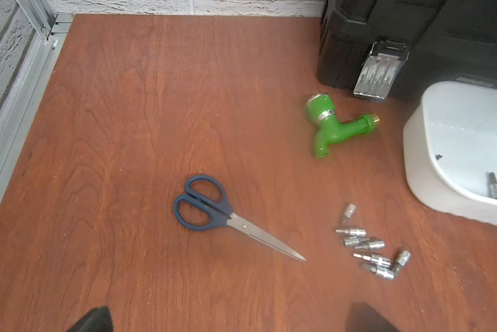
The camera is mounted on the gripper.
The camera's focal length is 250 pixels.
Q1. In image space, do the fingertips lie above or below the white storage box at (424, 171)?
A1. Below

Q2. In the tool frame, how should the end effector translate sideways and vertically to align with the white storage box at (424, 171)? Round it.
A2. 9 in to the right / 2 in down

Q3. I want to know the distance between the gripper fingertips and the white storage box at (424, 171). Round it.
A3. About 12 in

